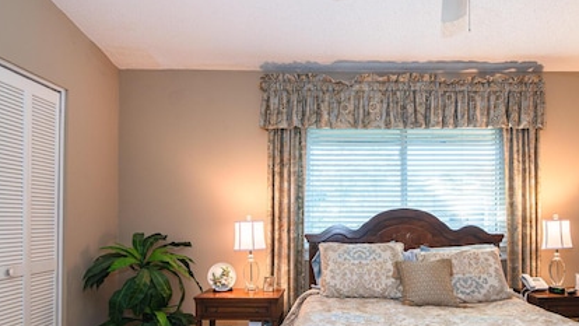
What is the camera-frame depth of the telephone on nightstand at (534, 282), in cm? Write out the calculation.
Edge pixels: (520, 280), (548, 286)
Actual size across the line of sight ≈ 24.4 cm
Size in pixels = √((548 - 520)² + (286 - 280)²) = 29 px
Focal length ≈ 420 px
Depth = focal length · actual size / size in pixels = 420 · 24.4 / 29 = 353.4 cm
